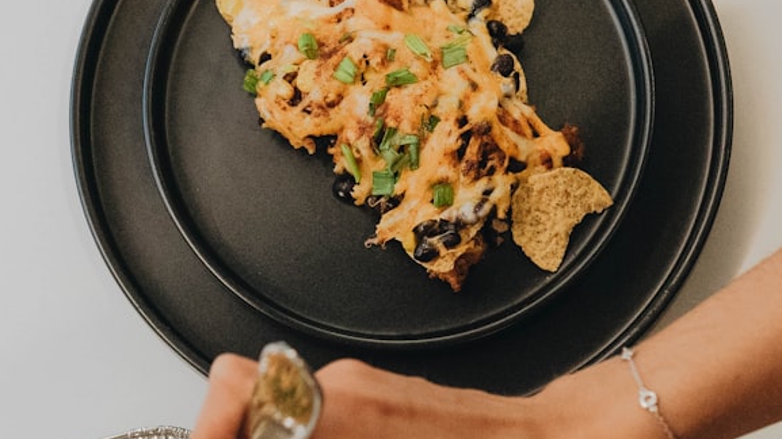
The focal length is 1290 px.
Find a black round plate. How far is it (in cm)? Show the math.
Position in the image: (277, 205)
Edges: (77, 147), (727, 64)
Apparent span = sqrt((727 - 77)^2 + (147 - 64)^2) = 655 px
Actual span ≈ 30.4 cm
Depth = focal length * actual span / apparent span = 1290 * 30.4 / 655 = 59.9 cm
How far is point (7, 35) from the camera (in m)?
0.64
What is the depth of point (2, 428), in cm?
61.1
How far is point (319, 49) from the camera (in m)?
0.58
